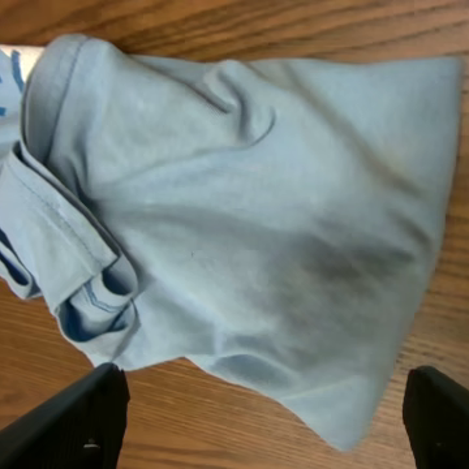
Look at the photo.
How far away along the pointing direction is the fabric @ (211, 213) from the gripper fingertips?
126 mm

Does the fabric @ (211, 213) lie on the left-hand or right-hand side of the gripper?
left

